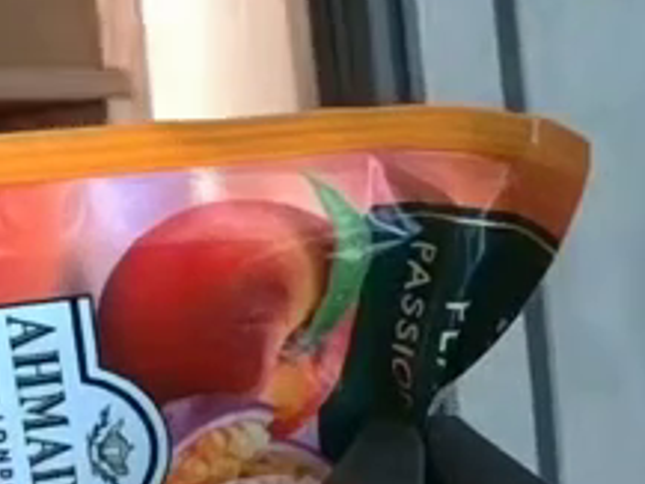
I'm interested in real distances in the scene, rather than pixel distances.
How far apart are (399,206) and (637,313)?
85.22 inches

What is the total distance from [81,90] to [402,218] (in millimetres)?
62

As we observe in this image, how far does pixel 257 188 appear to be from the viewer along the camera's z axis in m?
0.10

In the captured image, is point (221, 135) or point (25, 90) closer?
point (221, 135)

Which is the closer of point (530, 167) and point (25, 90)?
point (530, 167)

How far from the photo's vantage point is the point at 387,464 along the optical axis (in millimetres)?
90

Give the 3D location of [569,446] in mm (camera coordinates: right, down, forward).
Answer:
(497, 414, 1927)

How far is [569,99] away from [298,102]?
1810mm

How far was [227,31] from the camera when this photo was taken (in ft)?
0.73

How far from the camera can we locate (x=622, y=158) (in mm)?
2103

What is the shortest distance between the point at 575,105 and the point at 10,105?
193.0 cm

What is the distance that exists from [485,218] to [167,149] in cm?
3.4

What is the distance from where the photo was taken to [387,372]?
102 millimetres

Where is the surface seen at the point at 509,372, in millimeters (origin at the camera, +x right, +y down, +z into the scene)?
(346, 243, 1775)

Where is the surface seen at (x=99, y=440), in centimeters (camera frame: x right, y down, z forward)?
(-2.2, 2.0, 9.7)

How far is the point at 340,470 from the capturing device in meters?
0.09

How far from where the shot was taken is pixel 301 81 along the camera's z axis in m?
0.24

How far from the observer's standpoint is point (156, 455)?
9.8cm

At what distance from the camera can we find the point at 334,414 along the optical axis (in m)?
0.10
